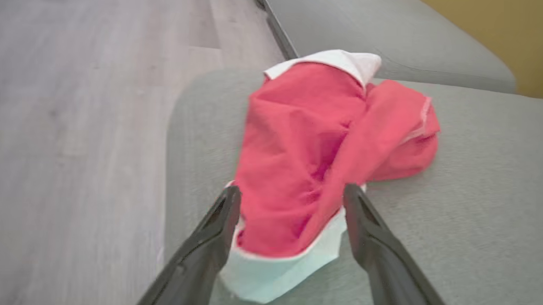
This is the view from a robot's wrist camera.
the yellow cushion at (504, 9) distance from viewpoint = 0.79m
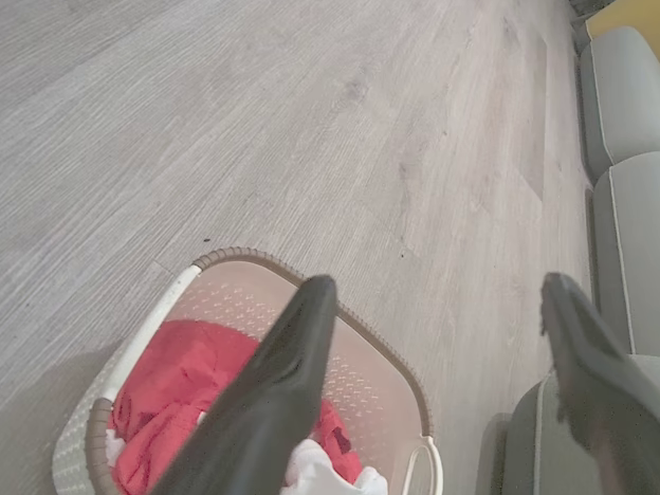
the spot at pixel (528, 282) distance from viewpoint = 1.17m
